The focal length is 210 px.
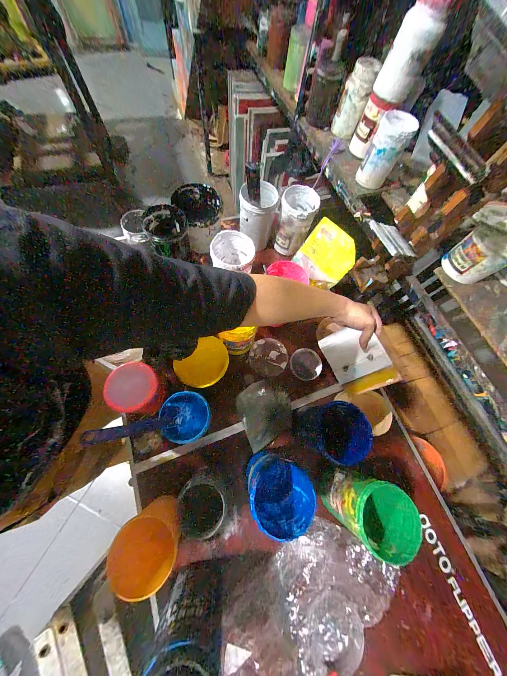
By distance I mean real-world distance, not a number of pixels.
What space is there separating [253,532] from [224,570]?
0.237 feet

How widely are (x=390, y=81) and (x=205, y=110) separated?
4.160 feet

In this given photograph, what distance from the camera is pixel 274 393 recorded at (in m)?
0.489

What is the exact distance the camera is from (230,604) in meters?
0.356

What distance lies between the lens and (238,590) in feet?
1.201

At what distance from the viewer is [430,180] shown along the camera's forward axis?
38.5 cm

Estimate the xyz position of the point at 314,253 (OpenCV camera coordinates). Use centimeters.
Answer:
(15.0, -20.8, 52.3)

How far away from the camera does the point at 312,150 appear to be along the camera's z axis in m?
0.776

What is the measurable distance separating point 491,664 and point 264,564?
0.445 metres

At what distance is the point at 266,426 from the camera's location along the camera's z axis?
470mm

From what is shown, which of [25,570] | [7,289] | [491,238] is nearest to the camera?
[7,289]

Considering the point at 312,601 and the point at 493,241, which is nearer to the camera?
the point at 312,601

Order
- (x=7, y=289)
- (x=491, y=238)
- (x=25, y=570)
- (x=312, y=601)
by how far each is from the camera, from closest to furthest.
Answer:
(x=7, y=289) → (x=312, y=601) → (x=491, y=238) → (x=25, y=570)

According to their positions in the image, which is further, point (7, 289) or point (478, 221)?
point (478, 221)

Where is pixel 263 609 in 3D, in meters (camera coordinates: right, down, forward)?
(0.017, 0.455, 0.358)

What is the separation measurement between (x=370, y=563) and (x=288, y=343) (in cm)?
41.6

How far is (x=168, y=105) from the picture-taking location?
173.7 centimetres

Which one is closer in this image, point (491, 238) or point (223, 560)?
point (223, 560)

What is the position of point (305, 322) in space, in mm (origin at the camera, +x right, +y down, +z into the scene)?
(134, -39, 545)

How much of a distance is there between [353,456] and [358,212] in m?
0.698

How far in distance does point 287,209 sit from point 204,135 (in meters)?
1.647

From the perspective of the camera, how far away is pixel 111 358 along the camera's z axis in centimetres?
40.6

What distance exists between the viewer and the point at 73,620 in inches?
12.81
